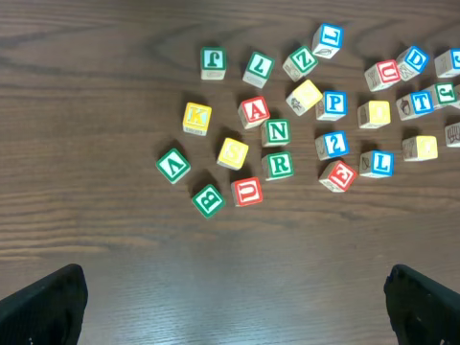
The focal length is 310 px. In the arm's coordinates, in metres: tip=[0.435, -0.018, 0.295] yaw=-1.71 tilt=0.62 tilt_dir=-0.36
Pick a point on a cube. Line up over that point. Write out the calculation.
Cube: at (234, 151)
Spot straight below the gripper: (195, 233)
Gap right in the image ≈ 0.043 m
Gap up in the image ≈ 0.100 m
Image right, in the arm's axes = (cos(yaw), sin(yaw)) = (cos(-1.71), sin(-1.71)) = (-0.139, -0.990)
Image up, in the arm's axes = (-sin(yaw), cos(yaw)) = (0.990, -0.139)
Move = gap right · image right + gap up · image up = 0.043 · (-0.139, -0.990) + 0.100 · (0.990, -0.139) = (0.093, -0.056) m
Target = tip + move = (0.435, -0.018) + (0.093, -0.056) = (0.528, -0.074) m
Length of the move = √(0.093² + (-0.056)²) = 0.109 m
Lined up before moving (within 0.02 m)? 0.109 ≥ 0.02, so no
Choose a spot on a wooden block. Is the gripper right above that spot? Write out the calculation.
Wooden block: at (197, 113)
Spot straight below the gripper: (195, 233)
Gap right in the image ≈ -0.002 m
Gap up in the image ≈ 0.145 m
Image right, in the arm's axes = (cos(yaw), sin(yaw)) = (cos(-1.71), sin(-1.71)) = (-0.139, -0.990)
Image up, in the arm's axes = (-sin(yaw), cos(yaw)) = (0.990, -0.139)
Move = gap right · image right + gap up · image up = -0.002 · (-0.139, -0.990) + 0.145 · (0.990, -0.139) = (0.144, -0.018) m
Target = tip + move = (0.435, -0.018) + (0.144, -0.018) = (0.579, -0.036) m
Length of the move = √(0.144² + (-0.018)²) = 0.145 m
Lined up (within 0.02 m)? 0.145 ≥ 0.02, so no
